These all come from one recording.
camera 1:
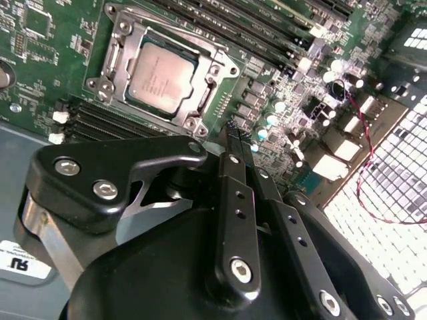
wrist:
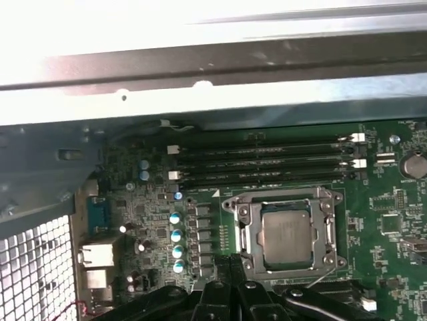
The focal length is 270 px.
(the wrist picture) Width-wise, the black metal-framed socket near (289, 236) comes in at 8.1 cm.
